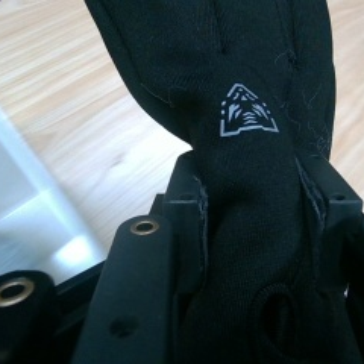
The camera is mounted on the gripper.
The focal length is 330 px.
### How far is the small white triangular logo at [248, 112] from me, looking through this camera? No need to be exact. Use a full sentence.
From where the picture was taken, the small white triangular logo at [248, 112] is about 10 cm away.

### which is deeper the glove at [240, 91] or point [149, 330]
Use a full sentence.
Of the pair the glove at [240, 91] and point [149, 330], the one farther out is the glove at [240, 91].

### What distance separates the glove at [240, 91] from point [323, 248]? No need to be exact. Use a full sentence.
Point [323, 248] lies at a distance from the glove at [240, 91] of about 5 cm.

### Distance, point [340, 266] to the small white triangular logo at [248, 112]? No need to be exact. Use a full sentence.
The estimated distance from the small white triangular logo at [248, 112] to point [340, 266] is 5 cm.

